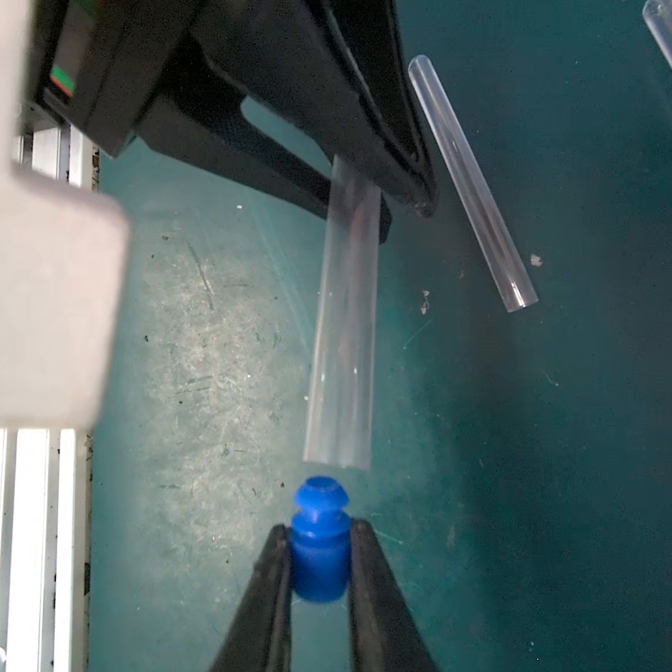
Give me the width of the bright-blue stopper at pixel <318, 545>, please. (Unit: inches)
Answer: 0.5 inches
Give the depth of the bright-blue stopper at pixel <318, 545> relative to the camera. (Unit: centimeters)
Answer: 8.5 centimeters
